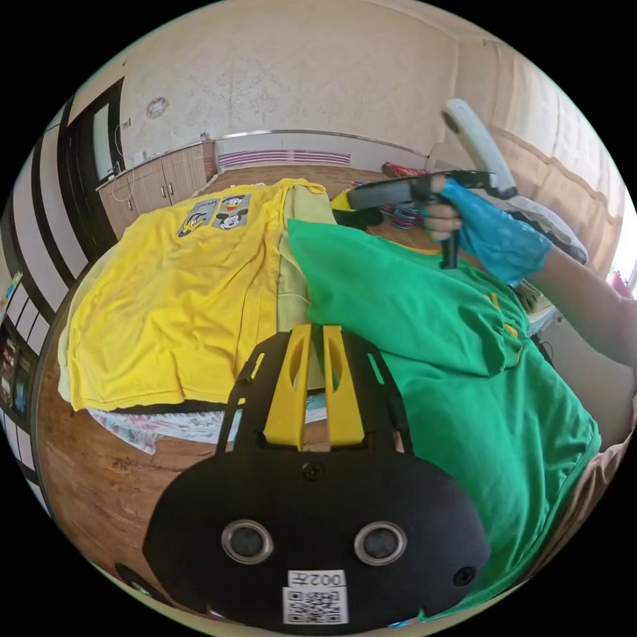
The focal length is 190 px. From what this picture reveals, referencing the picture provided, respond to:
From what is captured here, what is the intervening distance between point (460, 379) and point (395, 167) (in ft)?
7.104

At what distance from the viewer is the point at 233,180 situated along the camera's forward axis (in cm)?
99.4

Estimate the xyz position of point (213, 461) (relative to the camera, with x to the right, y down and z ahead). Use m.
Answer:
(-0.035, 0.045, 0.045)

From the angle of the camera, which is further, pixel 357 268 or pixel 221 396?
pixel 357 268

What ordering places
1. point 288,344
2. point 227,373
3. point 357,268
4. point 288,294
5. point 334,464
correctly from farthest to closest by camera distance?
point 357,268 → point 288,294 → point 227,373 → point 288,344 → point 334,464

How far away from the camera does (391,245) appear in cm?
41.2

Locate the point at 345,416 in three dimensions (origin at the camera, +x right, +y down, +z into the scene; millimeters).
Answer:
(10, 36, 68)

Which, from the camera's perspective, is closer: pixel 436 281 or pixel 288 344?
pixel 288 344

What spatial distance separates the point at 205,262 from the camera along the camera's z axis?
0.854 feet

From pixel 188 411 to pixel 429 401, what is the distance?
1.026 feet

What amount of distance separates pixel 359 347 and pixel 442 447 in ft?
0.619

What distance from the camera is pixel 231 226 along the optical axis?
0.380m

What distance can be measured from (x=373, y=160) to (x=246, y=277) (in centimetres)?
222.8

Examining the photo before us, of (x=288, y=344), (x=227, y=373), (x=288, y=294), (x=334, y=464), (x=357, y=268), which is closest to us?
(x=334, y=464)

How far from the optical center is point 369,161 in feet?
4.990

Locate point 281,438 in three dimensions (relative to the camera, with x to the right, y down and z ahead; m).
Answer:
(-0.014, 0.042, 0.060)

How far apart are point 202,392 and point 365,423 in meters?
0.207

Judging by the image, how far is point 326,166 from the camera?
1.444 meters

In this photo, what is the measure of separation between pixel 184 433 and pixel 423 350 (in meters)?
0.446

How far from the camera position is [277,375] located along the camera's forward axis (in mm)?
85

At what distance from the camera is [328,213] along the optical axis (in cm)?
40.5

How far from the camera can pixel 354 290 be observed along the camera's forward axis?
0.767 feet

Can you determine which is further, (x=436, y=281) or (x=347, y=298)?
(x=436, y=281)
